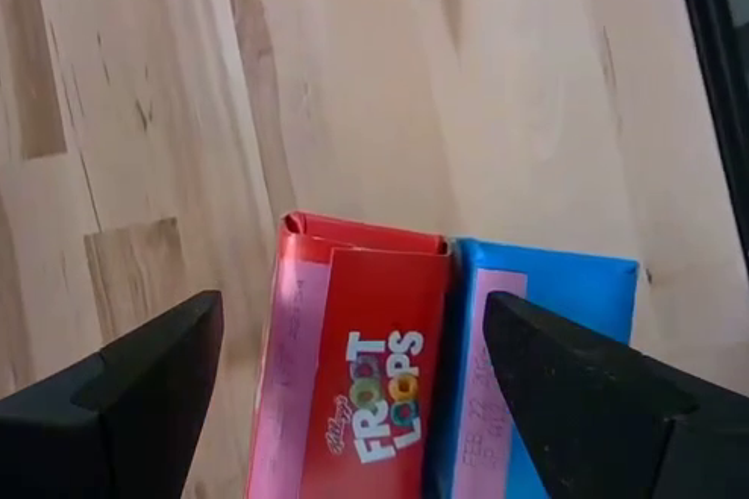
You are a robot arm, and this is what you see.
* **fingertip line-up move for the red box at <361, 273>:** 0.0 centimeters right; 0.8 centimeters up
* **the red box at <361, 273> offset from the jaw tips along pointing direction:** 0.5 centimeters
